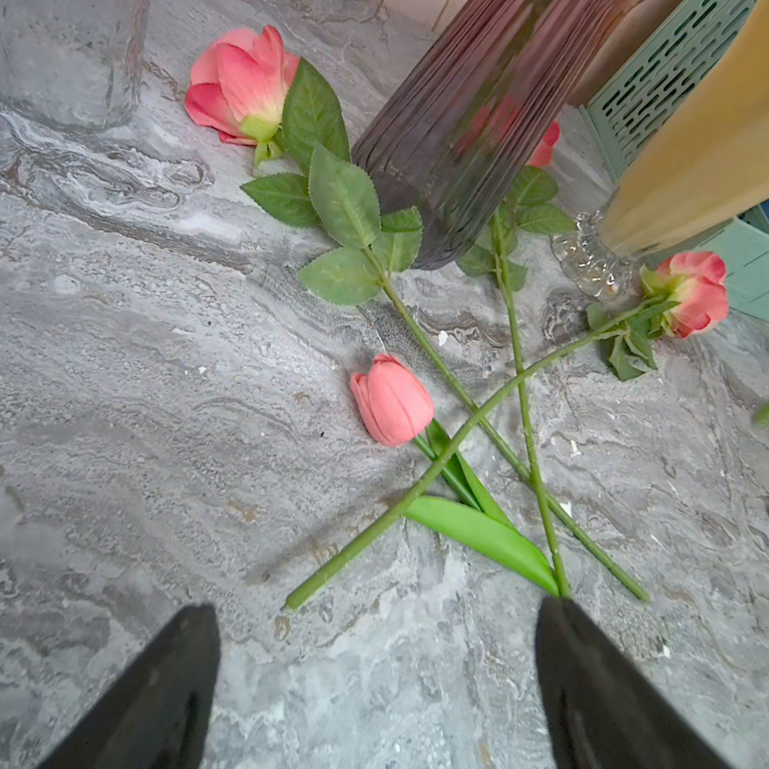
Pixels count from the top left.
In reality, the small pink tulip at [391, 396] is 3.4 centimetres wide.
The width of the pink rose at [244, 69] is 5.5 centimetres.
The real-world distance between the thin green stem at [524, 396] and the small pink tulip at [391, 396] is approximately 12.1 centimetres.
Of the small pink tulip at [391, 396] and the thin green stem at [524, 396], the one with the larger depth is the thin green stem.
